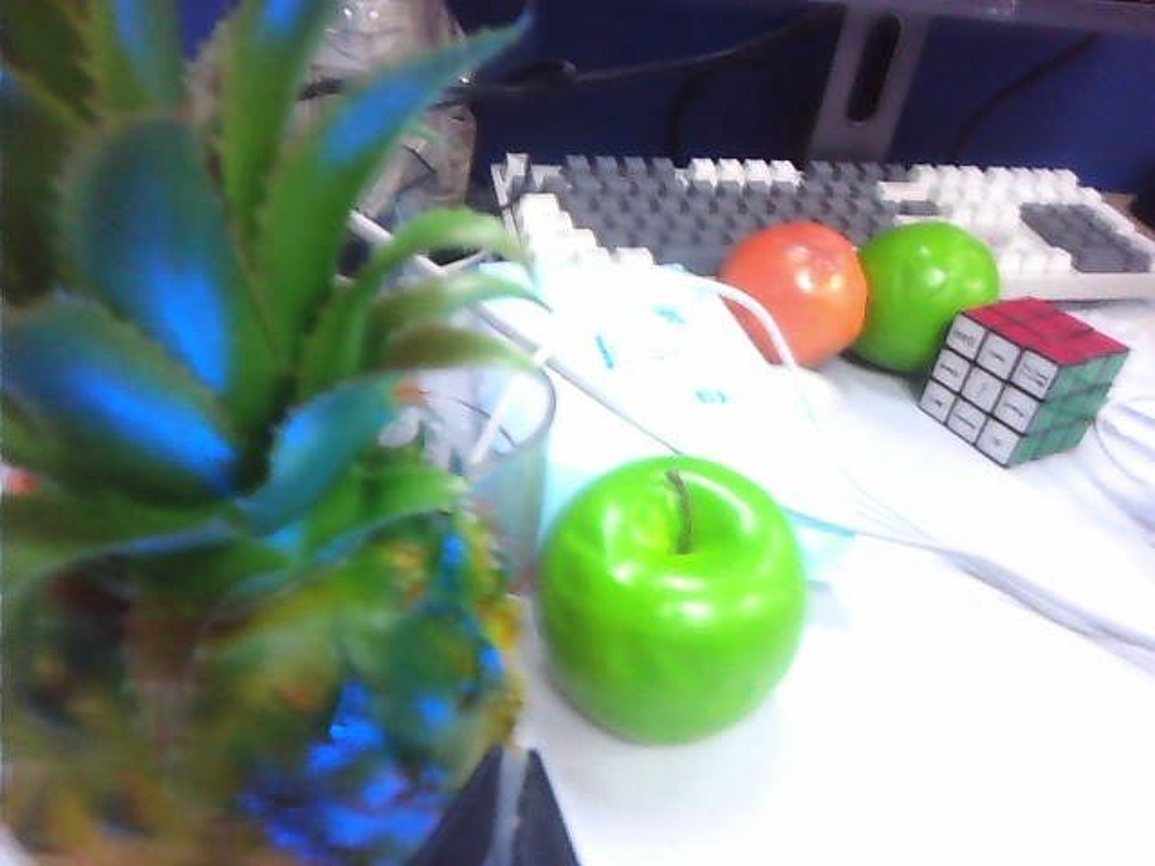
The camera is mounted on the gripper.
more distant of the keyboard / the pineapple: the keyboard
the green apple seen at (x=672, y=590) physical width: 73mm
